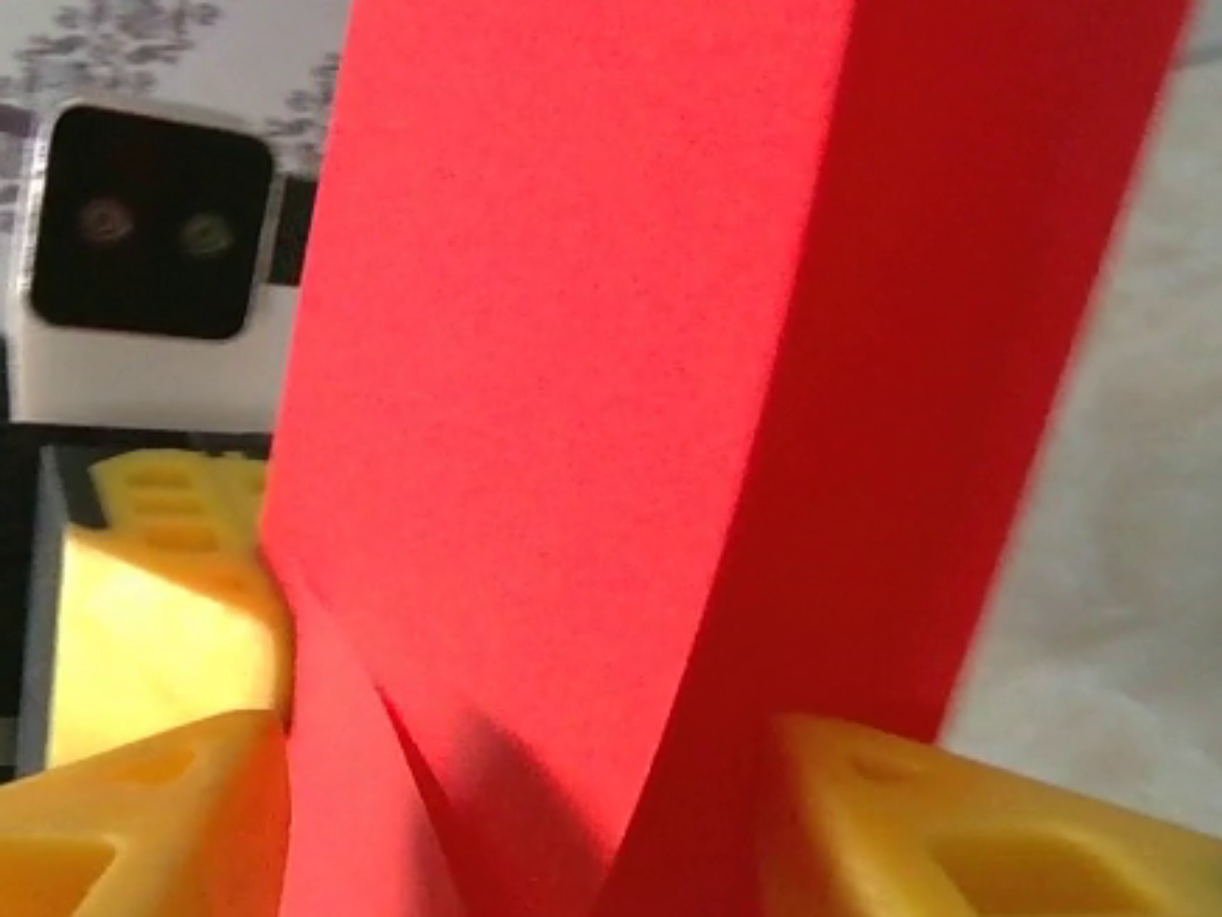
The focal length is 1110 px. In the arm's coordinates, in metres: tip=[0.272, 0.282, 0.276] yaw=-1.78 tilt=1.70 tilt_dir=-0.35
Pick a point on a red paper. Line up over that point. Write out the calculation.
Red paper: pixel (679, 309)
Spot straight below the gripper: (523, 768)
Gap right in the picture ≈ 0.036 m
Gap up in the picture ≈ -0.003 m
Picture right, in the arm's axes = (cos(yaw), sin(yaw)) = (cos(-1.78), sin(-1.78)) = (-0.208, -0.978)
Picture up, in the arm's axes = (-sin(yaw), cos(yaw)) = (0.978, -0.208)
Move = gap right × picture right + gap up × picture up = 0.036 × (-0.208, -0.978) + (-0.003) × (0.978, -0.208) = (-0.010, -0.035) m
Target = tip + move = (0.272, 0.282) + (-0.010, -0.035) = (0.262, 0.247) m
Distance to move = √((-0.010)² + (-0.035)²) = 0.036 m
Lined up before the move (within 0.02 m)? 0.036 ≥ 0.02, so no
